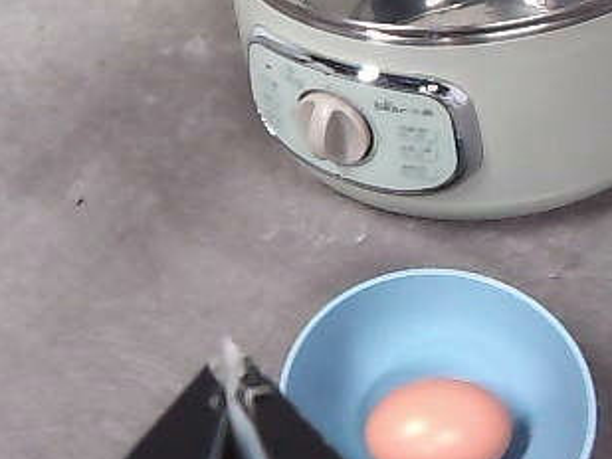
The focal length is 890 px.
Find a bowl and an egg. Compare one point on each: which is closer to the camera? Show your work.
Bowl: pixel (399, 329), depth ≈ 40.0 cm
Egg: pixel (438, 432), depth ≈ 36.0 cm
Compare the depths: 36.0 < 40.0
Closer: egg
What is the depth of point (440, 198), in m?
0.42
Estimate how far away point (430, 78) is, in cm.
36.8
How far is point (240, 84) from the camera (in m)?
0.57
